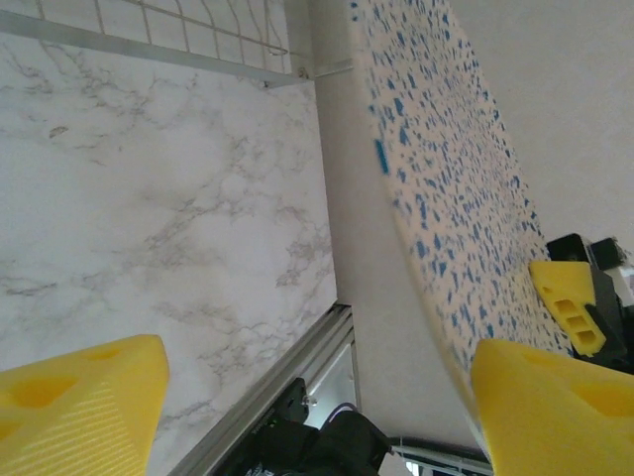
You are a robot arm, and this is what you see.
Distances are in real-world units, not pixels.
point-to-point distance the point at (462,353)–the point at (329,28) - 626 millimetres
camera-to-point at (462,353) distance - 115 millimetres
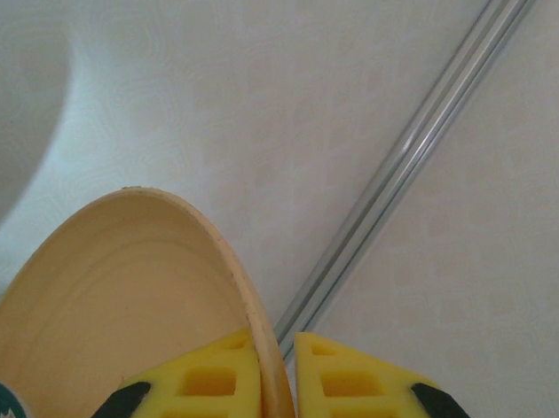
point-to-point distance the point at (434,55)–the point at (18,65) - 398 millimetres
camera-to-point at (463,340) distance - 372 millimetres
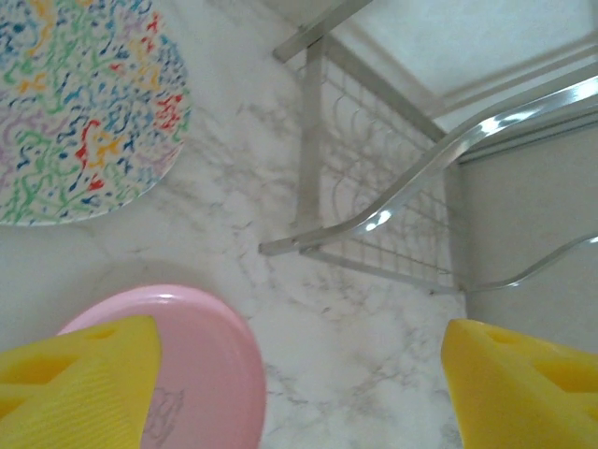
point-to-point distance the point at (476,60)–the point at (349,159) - 262 millimetres
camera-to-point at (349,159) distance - 550 millimetres
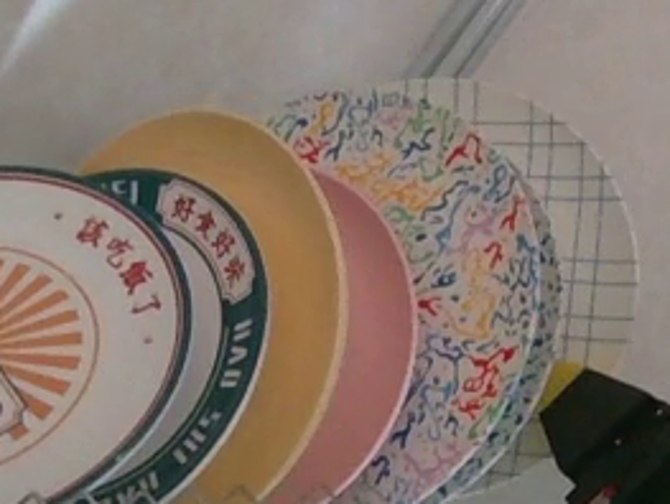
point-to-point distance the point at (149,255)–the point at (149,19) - 231 millimetres
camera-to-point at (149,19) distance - 600 millimetres
